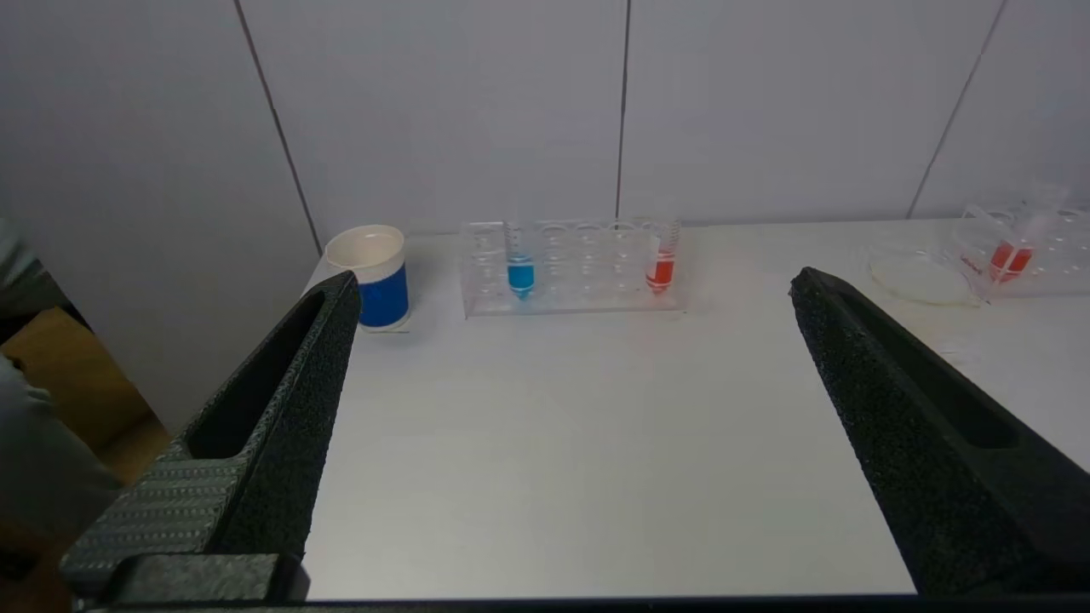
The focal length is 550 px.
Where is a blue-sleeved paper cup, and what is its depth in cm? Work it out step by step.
Pixel: (364, 249)
Edge pixels: (363, 226), (370, 331)
Size in pixels = sqrt((370 - 363)^2 + (331 - 226)^2) = 105 px
Physical size: about 10.8 cm
Depth = focal length * physical size / size in pixels = 550 * 10.8 / 105 = 56.6 cm
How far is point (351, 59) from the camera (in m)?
0.598
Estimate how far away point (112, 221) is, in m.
0.750
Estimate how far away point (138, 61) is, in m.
0.602
